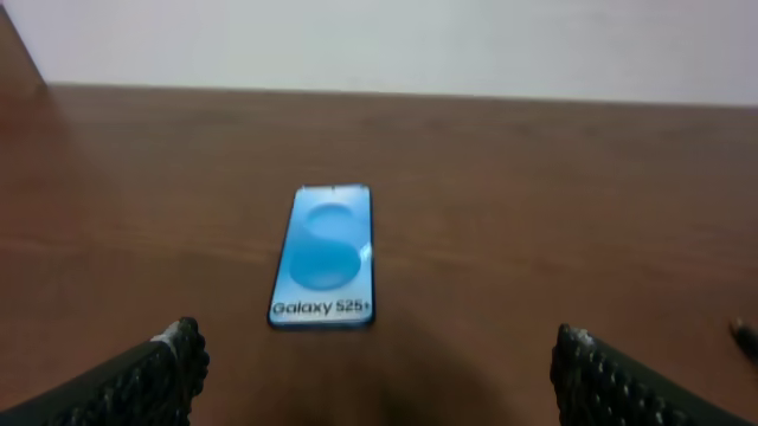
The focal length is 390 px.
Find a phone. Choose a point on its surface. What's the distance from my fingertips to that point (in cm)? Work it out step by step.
Where the fingertips would meet: pixel (378, 349), depth: about 9.5 cm
Phone: pixel (322, 295), depth: about 27.8 cm
Ahead = object depth - fingertip depth = 27.8 - 9.5 = 18.3 cm
Right of the fingertips: about -4.2 cm
Down from the fingertips: about 2.5 cm
Straight-line distance = sqrt(ahead^2 + right^2 + down^2) = sqrt(18.3^2 + (-4.2)^2 + 2.5^2) = 18.9 cm
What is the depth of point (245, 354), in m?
0.250
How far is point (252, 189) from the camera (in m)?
0.390
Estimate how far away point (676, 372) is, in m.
0.245
